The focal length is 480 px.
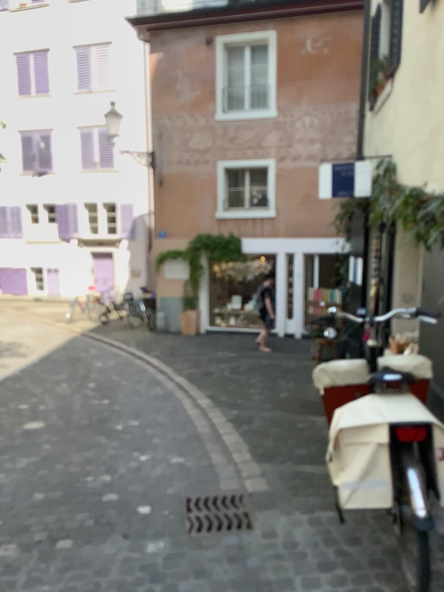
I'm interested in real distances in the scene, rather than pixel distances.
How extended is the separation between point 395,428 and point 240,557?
1.08 m

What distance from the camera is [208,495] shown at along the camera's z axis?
3.04 meters

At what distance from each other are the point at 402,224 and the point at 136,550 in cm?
271

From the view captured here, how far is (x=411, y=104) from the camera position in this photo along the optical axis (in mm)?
4414

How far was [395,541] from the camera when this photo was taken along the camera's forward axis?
7.70 ft

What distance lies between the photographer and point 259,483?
3164 mm

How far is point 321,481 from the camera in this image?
311 centimetres

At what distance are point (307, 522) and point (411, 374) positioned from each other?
111 centimetres

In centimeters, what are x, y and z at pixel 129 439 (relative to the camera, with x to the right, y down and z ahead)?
(-81, 125, 417)

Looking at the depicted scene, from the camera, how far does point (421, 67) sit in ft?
13.7

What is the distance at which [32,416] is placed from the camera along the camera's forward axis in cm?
493

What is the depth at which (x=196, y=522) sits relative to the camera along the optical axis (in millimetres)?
2701

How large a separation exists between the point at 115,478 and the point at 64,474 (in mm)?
399

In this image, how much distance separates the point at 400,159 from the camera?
4719 mm

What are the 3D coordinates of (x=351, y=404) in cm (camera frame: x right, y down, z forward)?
(55, 47, 207)

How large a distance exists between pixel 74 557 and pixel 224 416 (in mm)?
2507

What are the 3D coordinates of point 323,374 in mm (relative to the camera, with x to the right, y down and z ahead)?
(619, 494, 2961)
